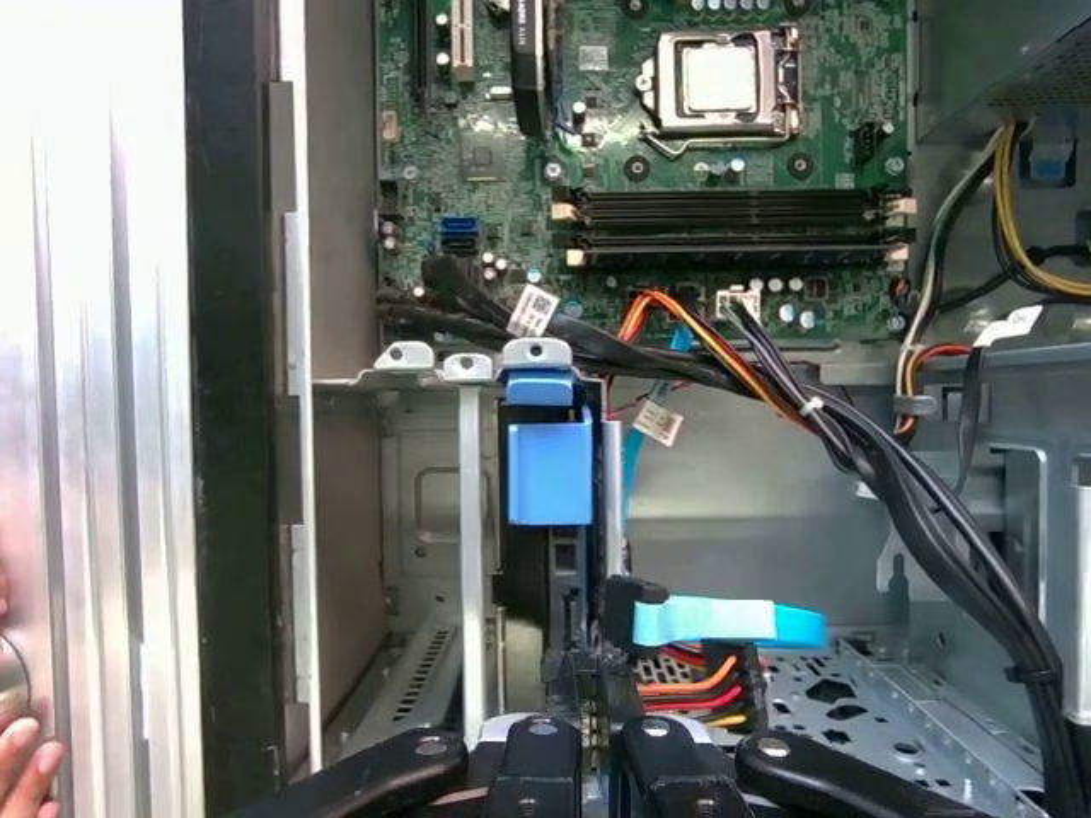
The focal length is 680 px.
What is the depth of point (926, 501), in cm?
23.4
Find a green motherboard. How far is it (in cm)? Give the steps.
Position in the image: (456, 157)
Edges: (380, 171), (906, 171)
Apparent span = 906 - 380 = 526 px
Actual span ≈ 24.0 cm
Depth = focal length · actual span / apparent span = 680 · 24.0 / 526 = 31.0 cm
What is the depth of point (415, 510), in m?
0.328
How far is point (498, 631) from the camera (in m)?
0.179
